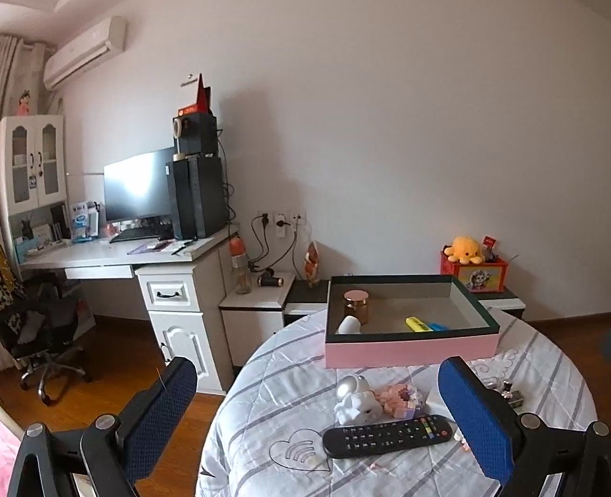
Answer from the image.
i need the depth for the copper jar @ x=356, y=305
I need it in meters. 0.503 meters.
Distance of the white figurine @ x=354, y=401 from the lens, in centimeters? 28.2 centimeters.
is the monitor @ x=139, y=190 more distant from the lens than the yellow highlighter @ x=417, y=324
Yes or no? Yes.
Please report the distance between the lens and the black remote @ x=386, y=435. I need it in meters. 0.260 meters.
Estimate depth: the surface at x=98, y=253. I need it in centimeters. 122.0 centimeters.
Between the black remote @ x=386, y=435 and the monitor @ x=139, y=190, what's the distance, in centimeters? 159.2 centimeters.
